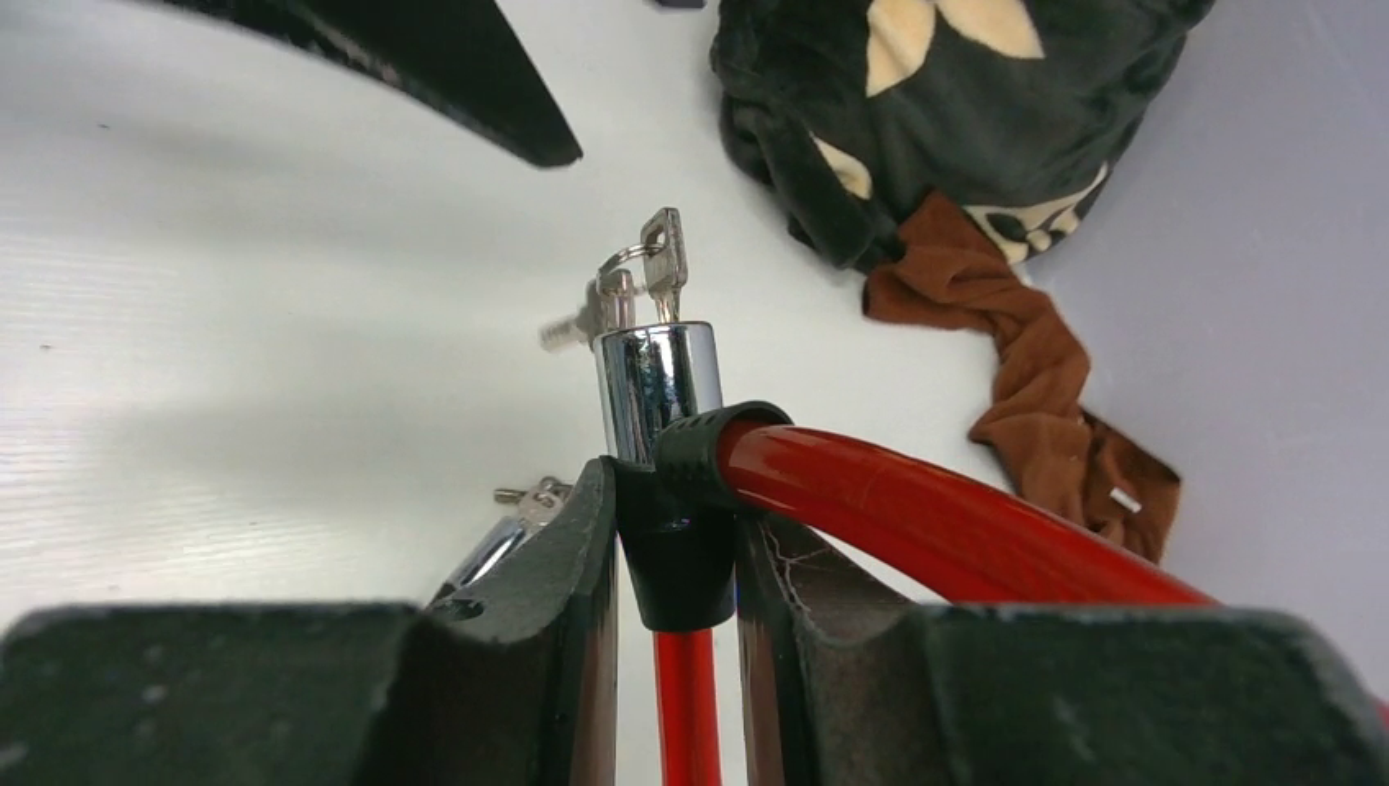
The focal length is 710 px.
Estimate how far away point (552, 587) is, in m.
0.083
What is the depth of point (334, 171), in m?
0.358
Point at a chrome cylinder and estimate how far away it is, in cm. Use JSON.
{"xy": [657, 359], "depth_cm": 13.3}
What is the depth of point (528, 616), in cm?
7.2
